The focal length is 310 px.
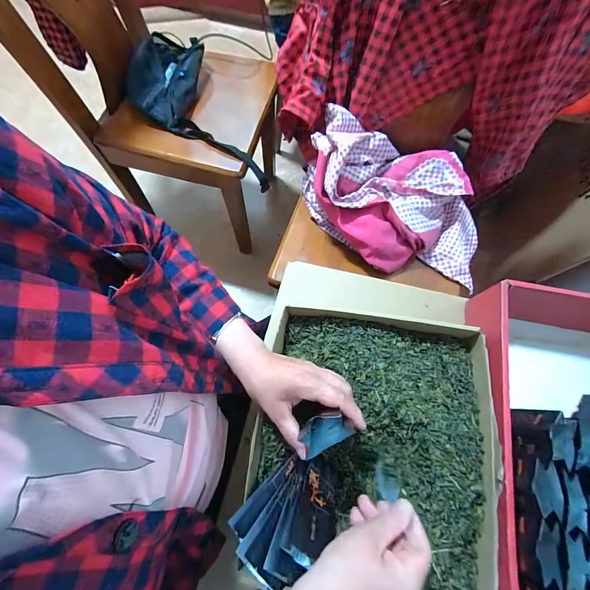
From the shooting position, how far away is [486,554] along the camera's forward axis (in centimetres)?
34.9

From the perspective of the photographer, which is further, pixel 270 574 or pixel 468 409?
pixel 468 409

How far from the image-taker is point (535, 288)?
0.403 m

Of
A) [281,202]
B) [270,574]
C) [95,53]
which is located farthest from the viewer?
[281,202]

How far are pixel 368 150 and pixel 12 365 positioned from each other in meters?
0.668

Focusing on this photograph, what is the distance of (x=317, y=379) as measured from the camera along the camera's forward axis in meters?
0.335

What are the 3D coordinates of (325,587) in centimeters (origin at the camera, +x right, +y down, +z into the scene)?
(2.6, 25.2, 26.3)

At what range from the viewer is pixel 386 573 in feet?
0.865

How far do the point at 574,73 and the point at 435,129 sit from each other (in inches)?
9.23

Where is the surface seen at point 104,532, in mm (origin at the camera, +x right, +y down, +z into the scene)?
(-129, 161, 206)

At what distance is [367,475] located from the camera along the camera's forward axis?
0.403 m

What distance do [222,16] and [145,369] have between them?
2159 mm

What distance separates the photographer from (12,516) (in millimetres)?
167

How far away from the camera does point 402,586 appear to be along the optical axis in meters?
0.257

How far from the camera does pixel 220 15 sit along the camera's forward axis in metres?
1.672

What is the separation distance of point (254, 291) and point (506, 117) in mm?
870

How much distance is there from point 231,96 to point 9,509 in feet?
3.218

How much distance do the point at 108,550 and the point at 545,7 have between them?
0.815 m

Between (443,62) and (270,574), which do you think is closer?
(270,574)

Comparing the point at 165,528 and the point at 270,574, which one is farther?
the point at 270,574

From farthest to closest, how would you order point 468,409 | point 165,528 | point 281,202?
point 281,202
point 468,409
point 165,528

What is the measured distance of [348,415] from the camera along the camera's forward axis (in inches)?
12.95

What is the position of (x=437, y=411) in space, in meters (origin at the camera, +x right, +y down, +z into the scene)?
(0.175, 0.143, 0.376)
